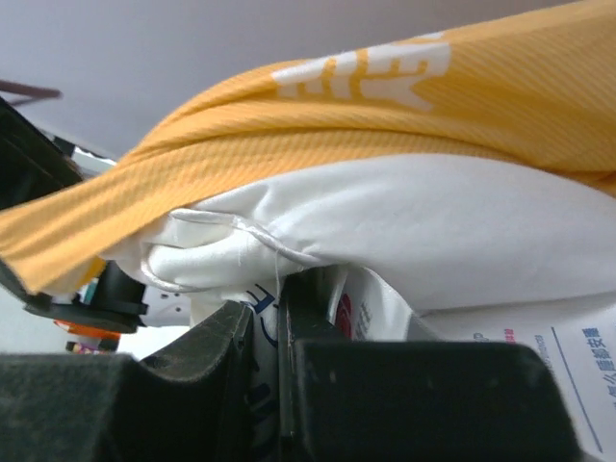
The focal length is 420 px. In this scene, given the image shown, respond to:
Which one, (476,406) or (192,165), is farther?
(192,165)

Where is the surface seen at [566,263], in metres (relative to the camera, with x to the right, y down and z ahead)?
(0.072, 0.009, 0.118)

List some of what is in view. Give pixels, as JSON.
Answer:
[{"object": "pillowcase", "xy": [414, 106]}]

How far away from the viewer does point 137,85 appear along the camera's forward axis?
62.8 centimetres

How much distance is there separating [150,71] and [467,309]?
0.613 metres

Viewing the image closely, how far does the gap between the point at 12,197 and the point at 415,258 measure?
17.3cm

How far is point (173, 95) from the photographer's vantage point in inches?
25.15

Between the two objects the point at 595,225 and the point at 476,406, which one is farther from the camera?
the point at 595,225

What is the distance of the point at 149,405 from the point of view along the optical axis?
0.113ft

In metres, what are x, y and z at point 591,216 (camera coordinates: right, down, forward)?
(0.080, -0.004, 0.120)

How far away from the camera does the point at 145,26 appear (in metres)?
0.541

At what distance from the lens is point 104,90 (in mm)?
643

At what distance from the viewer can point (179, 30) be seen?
0.543 m

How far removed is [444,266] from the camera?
0.374 feet

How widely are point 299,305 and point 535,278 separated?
2.64 inches

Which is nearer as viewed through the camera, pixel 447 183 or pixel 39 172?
pixel 447 183

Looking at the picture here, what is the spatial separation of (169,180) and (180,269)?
0.027 m

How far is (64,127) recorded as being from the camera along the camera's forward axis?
2.353 feet
